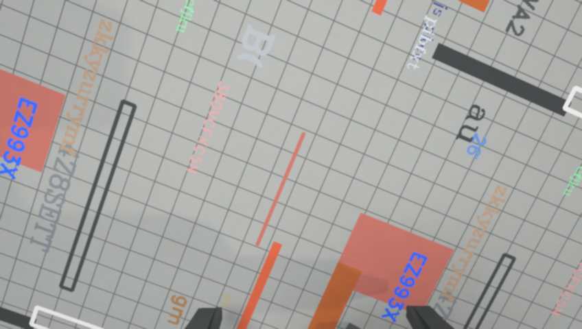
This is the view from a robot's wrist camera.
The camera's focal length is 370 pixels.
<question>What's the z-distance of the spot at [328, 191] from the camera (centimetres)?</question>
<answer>I'd say 13.9 centimetres.</answer>
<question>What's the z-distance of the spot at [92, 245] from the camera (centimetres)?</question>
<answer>I'd say 14.0 centimetres.</answer>
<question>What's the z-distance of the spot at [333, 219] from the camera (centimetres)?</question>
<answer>I'd say 14.0 centimetres.</answer>
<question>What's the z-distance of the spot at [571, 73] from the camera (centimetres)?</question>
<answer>I'd say 13.3 centimetres.</answer>
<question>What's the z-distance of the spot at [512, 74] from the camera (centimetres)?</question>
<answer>I'd say 13.3 centimetres.</answer>
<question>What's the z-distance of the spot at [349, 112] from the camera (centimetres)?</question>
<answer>I'd say 13.4 centimetres.</answer>
